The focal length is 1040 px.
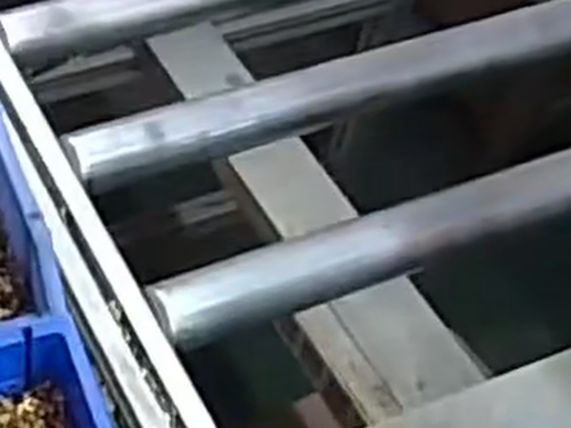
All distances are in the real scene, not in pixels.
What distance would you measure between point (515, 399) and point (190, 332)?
0.20 m

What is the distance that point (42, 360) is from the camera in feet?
1.70

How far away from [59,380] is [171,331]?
0.15 metres

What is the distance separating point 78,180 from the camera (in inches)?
27.70

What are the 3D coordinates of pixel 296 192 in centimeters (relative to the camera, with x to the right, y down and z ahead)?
(1.0, -2.1, 106.0)

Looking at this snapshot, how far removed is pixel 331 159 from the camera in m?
1.59

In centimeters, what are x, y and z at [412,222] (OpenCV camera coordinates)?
(8.5, 0.6, 73.5)

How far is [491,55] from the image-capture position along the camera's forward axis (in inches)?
35.10

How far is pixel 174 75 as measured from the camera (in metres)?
1.15

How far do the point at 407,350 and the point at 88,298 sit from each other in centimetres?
39.1

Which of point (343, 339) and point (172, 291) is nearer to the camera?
point (172, 291)

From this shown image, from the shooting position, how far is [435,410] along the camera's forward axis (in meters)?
0.63

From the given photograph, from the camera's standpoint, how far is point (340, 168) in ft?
5.22

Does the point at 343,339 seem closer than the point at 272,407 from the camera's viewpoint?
Yes

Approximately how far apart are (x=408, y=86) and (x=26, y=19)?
0.31m

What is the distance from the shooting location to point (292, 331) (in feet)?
3.19

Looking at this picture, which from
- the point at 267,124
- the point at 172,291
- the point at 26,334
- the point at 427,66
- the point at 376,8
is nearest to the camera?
the point at 26,334

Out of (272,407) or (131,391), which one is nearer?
(131,391)

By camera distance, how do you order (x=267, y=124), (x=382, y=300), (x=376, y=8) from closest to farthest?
(x=267, y=124) → (x=382, y=300) → (x=376, y=8)

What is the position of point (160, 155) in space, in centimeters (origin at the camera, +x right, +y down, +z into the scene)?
(-9.2, -4.3, 76.3)

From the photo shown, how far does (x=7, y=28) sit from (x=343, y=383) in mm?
413

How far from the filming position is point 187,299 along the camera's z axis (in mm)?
675

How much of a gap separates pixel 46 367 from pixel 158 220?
0.99 m
